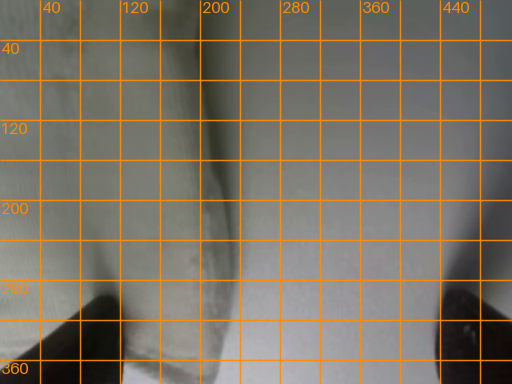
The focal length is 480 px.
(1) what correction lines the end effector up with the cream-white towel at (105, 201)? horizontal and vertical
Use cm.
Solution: 3.7 cm to the left, 3.3 cm up
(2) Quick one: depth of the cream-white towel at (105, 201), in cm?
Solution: 10.7 cm
